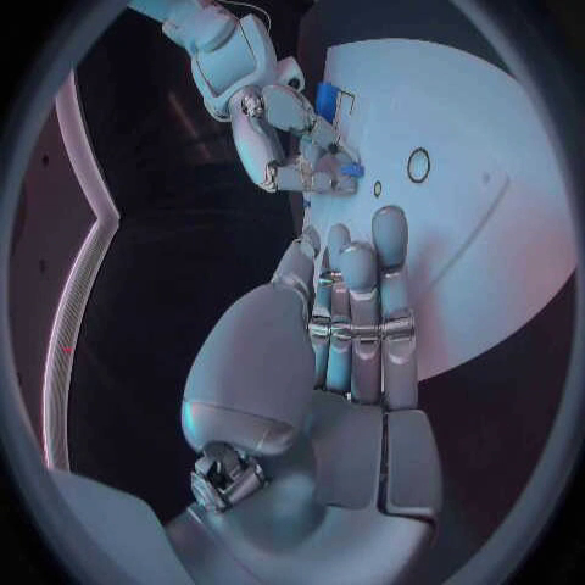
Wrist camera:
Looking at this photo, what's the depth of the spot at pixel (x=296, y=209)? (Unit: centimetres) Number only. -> 50.6
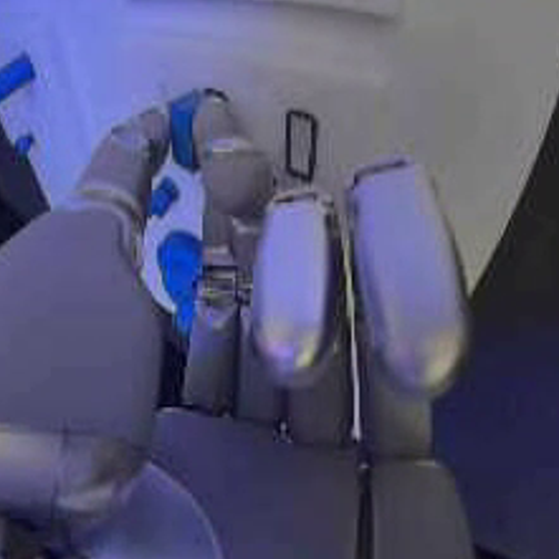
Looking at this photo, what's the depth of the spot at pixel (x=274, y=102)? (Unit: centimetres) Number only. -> 11.4
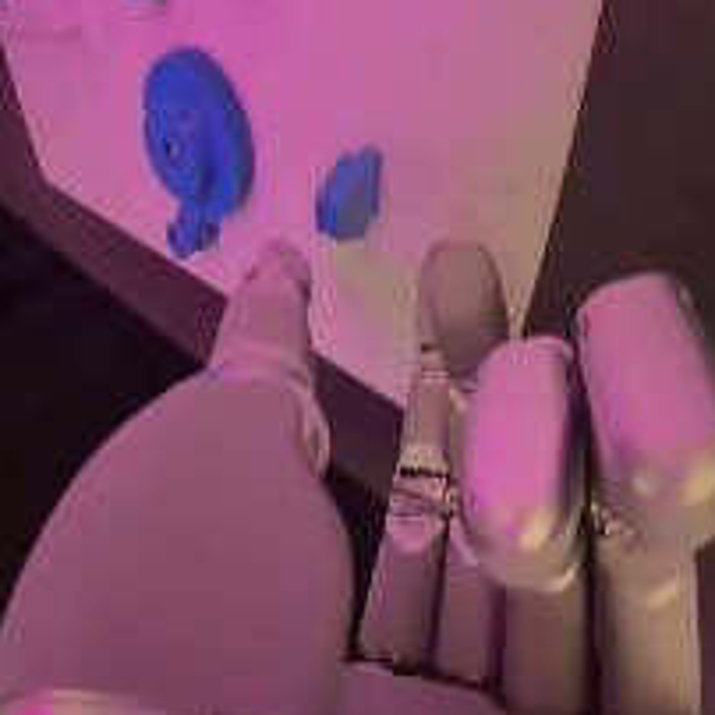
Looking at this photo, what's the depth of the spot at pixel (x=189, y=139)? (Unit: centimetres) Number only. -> 17.1
